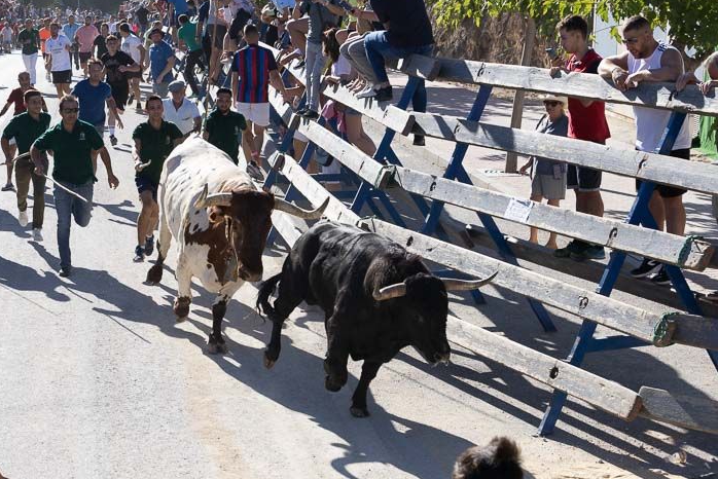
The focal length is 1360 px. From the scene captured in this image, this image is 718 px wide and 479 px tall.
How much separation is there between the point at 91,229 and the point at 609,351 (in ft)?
26.8

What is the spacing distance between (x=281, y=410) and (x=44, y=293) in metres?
4.49

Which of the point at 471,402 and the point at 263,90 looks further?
the point at 263,90

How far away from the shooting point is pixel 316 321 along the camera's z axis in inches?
553

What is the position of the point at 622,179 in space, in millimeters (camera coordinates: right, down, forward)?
(4443, -1012, 23185)

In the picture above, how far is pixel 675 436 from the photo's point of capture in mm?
10801

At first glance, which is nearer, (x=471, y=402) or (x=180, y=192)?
(x=471, y=402)

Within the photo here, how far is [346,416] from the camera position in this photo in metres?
10.9

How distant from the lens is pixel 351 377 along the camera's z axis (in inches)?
475

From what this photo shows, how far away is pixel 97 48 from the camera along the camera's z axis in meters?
29.2

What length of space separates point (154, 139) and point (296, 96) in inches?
175

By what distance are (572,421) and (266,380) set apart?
8.62 ft

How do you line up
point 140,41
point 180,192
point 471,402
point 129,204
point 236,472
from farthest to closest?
point 140,41 → point 129,204 → point 180,192 → point 471,402 → point 236,472

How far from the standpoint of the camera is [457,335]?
38.4 ft

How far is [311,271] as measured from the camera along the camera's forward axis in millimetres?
11859

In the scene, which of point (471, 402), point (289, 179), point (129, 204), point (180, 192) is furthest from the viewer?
point (129, 204)

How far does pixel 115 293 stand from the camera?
47.7 ft

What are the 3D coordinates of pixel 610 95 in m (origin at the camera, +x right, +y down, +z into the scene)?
(1.95, -1.12, 10.70)

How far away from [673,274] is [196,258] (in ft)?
15.4

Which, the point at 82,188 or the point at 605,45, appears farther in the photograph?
the point at 605,45

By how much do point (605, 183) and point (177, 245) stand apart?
11154 mm

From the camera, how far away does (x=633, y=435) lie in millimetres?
10814

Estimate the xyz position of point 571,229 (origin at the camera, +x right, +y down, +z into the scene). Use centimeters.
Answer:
(167, -8, 1082)
